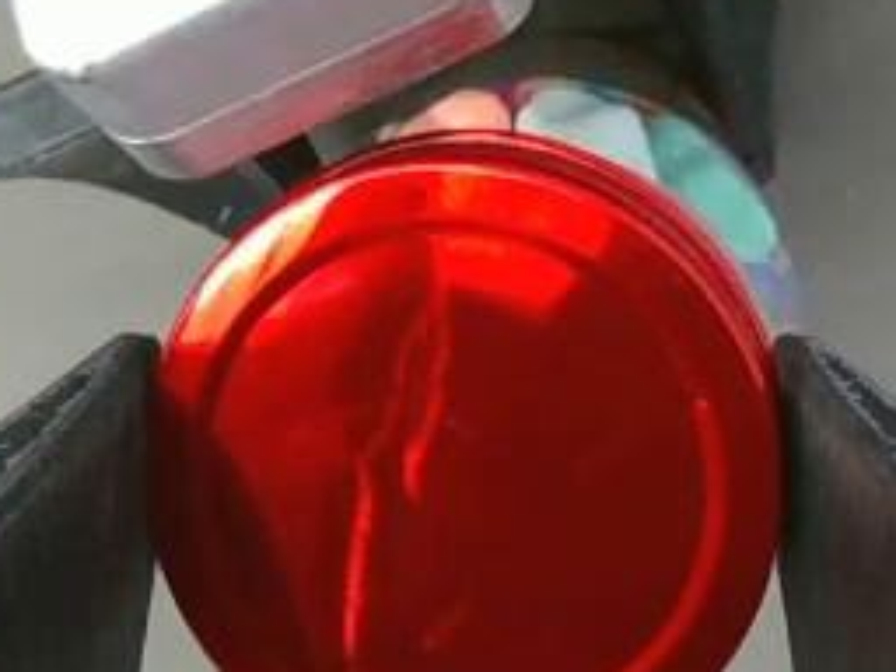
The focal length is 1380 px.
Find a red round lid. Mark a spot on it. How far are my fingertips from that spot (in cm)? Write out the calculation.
Where the fingertips would meet: pixel (476, 377), depth ≈ 14.9 cm
Red round lid: pixel (467, 442), depth ≈ 12.9 cm
Forward = object depth − fingertip depth = 12.9 − 14.9 = -2.0 cm
Right of the fingertips ≈ 0.0 cm
Down from the fingertips ≈ 0.4 cm
Total distance = √(forward² + right² + down²) = √((-2.0)² + 0.0² + 0.4²) = 2.0 cm
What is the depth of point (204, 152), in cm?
12.4
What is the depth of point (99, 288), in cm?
29.5
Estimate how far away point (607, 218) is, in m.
0.13
